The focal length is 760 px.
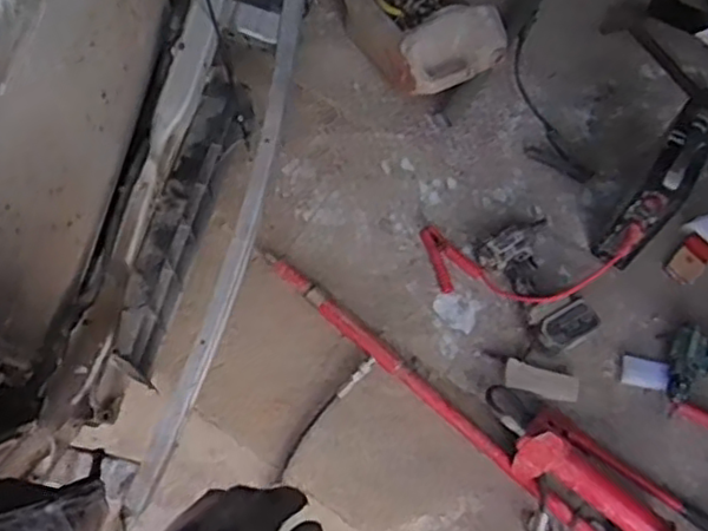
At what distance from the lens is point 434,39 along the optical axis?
60.24 inches

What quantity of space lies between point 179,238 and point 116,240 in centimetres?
16.5

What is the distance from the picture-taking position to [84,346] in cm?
97.3

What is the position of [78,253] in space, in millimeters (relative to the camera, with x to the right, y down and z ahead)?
(-365, -16, 993)

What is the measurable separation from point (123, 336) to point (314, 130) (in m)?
0.715

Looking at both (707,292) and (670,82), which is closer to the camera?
(707,292)

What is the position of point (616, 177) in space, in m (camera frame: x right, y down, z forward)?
(0.561, -0.189, 1.646)

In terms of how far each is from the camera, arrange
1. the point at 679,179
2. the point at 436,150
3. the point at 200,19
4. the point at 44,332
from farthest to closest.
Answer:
the point at 436,150 → the point at 679,179 → the point at 200,19 → the point at 44,332

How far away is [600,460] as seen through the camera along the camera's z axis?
1378 millimetres

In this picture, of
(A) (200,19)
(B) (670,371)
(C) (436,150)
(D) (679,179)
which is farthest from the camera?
(C) (436,150)

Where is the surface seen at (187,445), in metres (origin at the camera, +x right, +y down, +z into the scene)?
(-0.302, 0.325, 1.381)

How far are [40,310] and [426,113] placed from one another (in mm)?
980

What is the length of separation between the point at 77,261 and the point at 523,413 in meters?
0.829

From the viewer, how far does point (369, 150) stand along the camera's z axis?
162.4 cm

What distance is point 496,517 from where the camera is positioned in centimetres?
135.7

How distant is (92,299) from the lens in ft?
3.212

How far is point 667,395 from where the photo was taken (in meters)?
1.433

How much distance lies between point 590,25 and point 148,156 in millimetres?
1187

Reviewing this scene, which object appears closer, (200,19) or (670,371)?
(200,19)

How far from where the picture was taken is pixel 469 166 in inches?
63.68

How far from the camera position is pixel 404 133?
5.366 ft

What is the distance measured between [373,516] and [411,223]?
567mm

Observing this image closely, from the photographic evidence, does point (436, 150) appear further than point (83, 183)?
Yes
